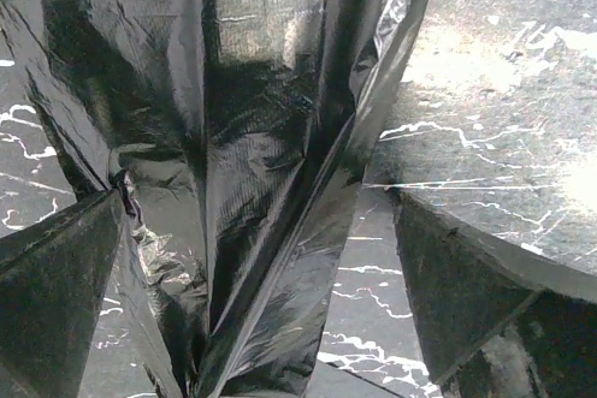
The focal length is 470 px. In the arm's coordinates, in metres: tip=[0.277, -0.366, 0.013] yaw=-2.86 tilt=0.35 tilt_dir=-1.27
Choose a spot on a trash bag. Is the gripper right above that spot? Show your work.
Trash bag: at (208, 12)
Spot straight below the gripper: (254, 204)
Error right in the image ≈ -0.011 m
Error up in the image ≈ 0.062 m
Image right, in the arm's axes = (cos(yaw), sin(yaw)) = (cos(-2.86), sin(-2.86)) = (-0.961, -0.278)
Image up, in the arm's axes = (-sin(yaw), cos(yaw)) = (0.278, -0.961)
Move = error right × image right + error up × image up = -0.011 × (-0.961, -0.278) + 0.062 × (0.278, -0.961) = (0.028, -0.057) m
Goal = tip + move = (0.277, -0.366) + (0.028, -0.057) = (0.305, -0.423) m
Distance to move = √(0.028² + (-0.057)²) = 0.064 m
Lined up (within 0.02 m)? 0.064 ≥ 0.02, so no
